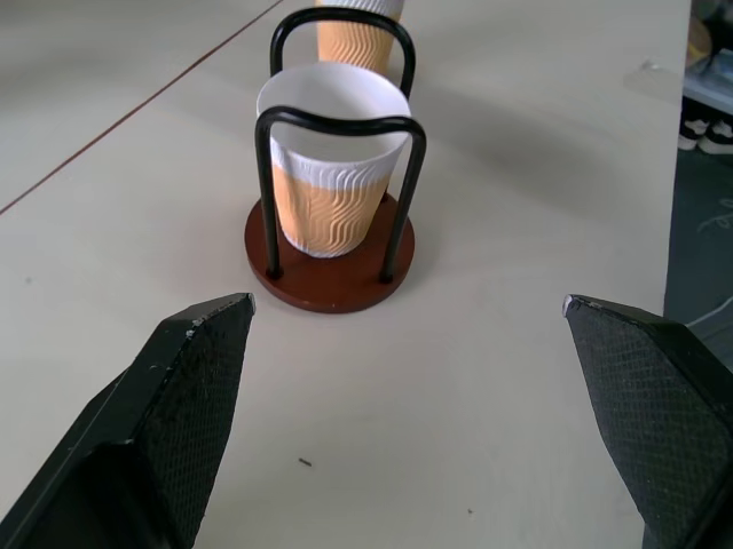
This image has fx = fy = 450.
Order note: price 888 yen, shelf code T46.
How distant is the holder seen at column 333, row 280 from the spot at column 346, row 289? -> Approx. 0.01 m.
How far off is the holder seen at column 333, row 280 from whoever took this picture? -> Approx. 0.26 m.
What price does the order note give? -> 888 yen
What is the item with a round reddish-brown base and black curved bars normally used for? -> It is normally used for holding a cup upright.
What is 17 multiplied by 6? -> 102
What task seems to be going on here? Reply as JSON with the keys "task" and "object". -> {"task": "putting a cup into a holder or taking it out", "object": "paper cup"}
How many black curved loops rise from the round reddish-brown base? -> Two black loops rise from the base.
